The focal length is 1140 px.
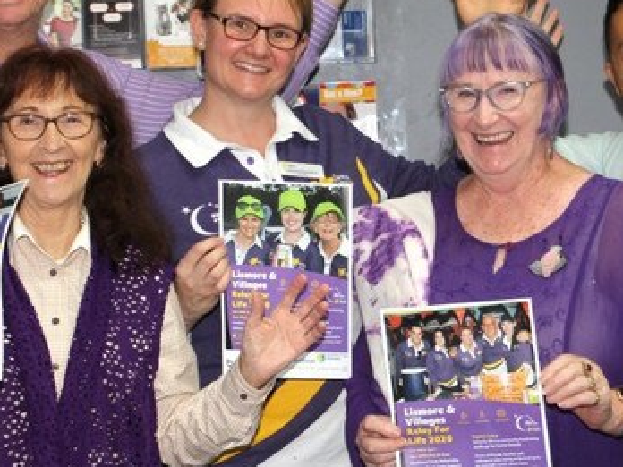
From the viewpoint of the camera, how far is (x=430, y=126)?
3.92m

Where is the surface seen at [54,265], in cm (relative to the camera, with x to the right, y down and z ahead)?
(-55, 7, 242)

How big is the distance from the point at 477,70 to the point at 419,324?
1.89 feet

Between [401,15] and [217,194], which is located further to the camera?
[401,15]

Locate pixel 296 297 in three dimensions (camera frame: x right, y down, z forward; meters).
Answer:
(-0.03, 0.14, 2.50)

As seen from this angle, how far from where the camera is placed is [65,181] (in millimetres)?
2400

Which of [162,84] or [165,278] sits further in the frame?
[162,84]

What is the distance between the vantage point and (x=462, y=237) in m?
2.52

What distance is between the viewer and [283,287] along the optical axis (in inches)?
101

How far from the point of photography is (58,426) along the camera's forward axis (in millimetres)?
2295

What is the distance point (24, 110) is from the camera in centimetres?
240

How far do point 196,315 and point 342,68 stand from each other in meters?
1.56

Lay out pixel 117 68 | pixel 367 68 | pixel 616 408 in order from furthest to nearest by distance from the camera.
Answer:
pixel 367 68 → pixel 117 68 → pixel 616 408

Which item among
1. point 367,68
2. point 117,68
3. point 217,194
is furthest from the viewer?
point 367,68

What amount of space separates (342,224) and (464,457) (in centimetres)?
60

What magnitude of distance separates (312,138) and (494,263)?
2.13ft

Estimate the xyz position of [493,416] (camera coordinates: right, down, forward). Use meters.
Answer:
(0.36, 0.36, 2.30)

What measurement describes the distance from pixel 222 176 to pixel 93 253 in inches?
17.1

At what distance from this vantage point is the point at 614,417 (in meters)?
2.28

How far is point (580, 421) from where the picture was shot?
7.83 feet

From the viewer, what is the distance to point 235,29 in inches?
107

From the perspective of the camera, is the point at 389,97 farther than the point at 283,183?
Yes

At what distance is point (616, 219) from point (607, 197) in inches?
2.2
